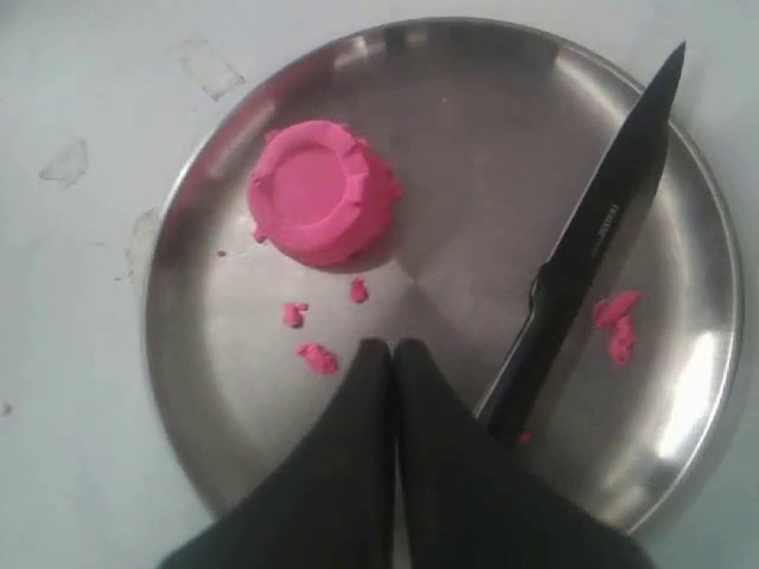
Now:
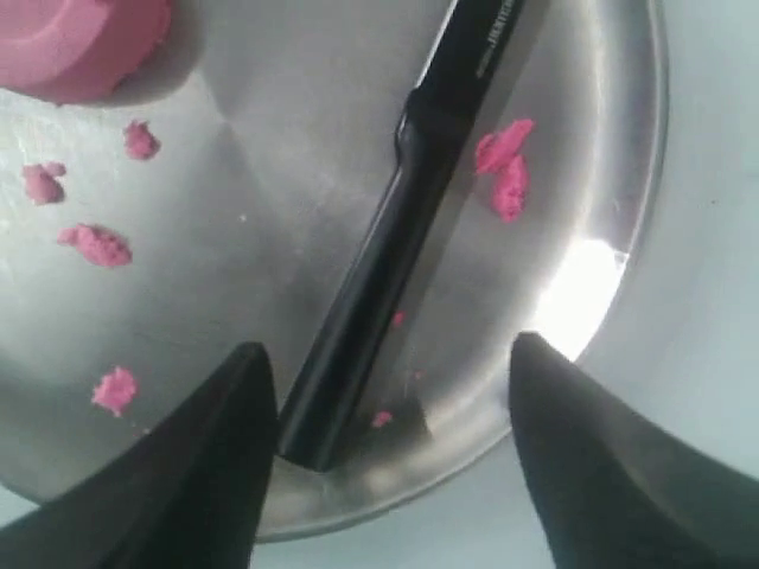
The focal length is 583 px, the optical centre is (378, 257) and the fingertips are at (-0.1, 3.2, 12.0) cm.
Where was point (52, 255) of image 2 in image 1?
[289, 362]
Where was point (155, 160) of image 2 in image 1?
[365, 304]
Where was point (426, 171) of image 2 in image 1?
[552, 316]
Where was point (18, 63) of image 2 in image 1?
[301, 239]
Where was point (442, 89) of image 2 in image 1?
[565, 263]
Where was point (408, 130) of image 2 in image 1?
[539, 288]
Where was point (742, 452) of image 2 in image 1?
out of view
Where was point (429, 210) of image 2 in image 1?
[554, 346]
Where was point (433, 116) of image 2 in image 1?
[558, 280]
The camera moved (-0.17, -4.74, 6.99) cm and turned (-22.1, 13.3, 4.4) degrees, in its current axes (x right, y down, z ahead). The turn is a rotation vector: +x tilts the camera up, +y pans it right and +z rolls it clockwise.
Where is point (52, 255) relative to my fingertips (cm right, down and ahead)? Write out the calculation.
Match in image 1: (289, 362)
Lens distortion: small
Without the rotation = (289, 362) rotated by (22.1, -13.3, -4.4) degrees = (141, 145)
Shift in y = 145 - 255 = -110 px
Pixels from centre = 145 - 257 = -112 px
Depth = (focal length · move down - pixels from centre · move ahead) / shift = (583 · (-4.74) - (-112) · 6.99) / (-110) = (-2763.42 - (-782.88)) / (-110) = -1980.54 / (-110) = 18.0 cm
Right of the camera ≈ -9.9 cm
Down from the camera ≈ -0.1 cm
Offset = (right, down, depth) - fingertips = (-9.9, -0.1, 18.0) - (-0.1, 3.2, 12.0) = (-9.8, -3.3, 6.0) cm
Is that point where the fingertips would close? no
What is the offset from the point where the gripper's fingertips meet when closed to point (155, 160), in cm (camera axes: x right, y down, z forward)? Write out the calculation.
Match in image 1: (365, 304)
Lens distortion: small
Without the rotation = (365, 304) rotated by (22.1, -13.3, -4.4) degrees = (216, 77)
Shift in y = 77 - 160 = -83 px
Pixels from centre = 77 - 257 = -180 px
Depth = (focal length · move down - pixels from centre · move ahead) / shift = (583 · (-4.74) - (-180) · 6.99) / (-83) = (-2763.42 - (-1258.2)) / (-83) = -1505.22 / (-83) = 18.1 cm
Right of the camera = (x - centre x) · depth / focal length = (155 - 378) · 18.1 / 583 = -6.9 cm
Down from the camera = (y - centre y) · depth / focal length = (160 - 257) · 18.1 / 583 = -3.0 cm
Offset = (right, down, depth) - fingertips = (-6.9, -3.0, 18.1) - (-0.1, 3.2, 12.0) = (-6.8, -6.2, 6.1) cm
Is that point where the fingertips would close? no
